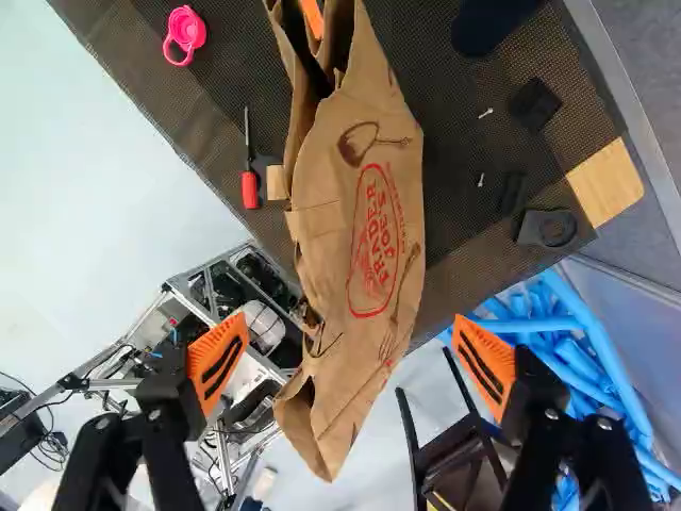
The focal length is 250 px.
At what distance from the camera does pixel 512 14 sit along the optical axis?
1.119 feet

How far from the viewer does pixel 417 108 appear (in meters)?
0.41

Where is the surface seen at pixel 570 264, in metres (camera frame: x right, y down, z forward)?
(0.776, -0.004, 0.887)

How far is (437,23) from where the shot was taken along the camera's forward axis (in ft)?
1.24

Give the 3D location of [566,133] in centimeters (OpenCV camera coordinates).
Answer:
(35.2, -21.6, 40.7)

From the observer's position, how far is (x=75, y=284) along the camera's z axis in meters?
1.33

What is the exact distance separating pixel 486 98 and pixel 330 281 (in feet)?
1.36

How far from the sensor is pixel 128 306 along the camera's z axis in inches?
53.16

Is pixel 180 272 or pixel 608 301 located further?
pixel 180 272

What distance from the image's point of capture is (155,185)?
3.755 ft

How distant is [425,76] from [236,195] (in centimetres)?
38.3

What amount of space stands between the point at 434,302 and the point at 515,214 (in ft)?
0.72

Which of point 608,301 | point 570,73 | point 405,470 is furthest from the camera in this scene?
point 405,470

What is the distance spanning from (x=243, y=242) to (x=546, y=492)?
1.27 m

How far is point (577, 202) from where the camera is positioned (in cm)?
43.9

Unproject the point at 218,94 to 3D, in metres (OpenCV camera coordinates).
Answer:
(-0.226, -0.293, 0.429)

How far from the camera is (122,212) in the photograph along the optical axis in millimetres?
1192

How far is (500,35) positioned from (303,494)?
2.42 meters

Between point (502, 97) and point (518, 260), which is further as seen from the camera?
point (518, 260)

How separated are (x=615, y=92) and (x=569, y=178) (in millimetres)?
136

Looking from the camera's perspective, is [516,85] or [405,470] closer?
[516,85]

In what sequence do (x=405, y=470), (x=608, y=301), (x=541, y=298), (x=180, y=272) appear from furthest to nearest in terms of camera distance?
1. (x=405, y=470)
2. (x=180, y=272)
3. (x=541, y=298)
4. (x=608, y=301)

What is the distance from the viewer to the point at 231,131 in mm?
446
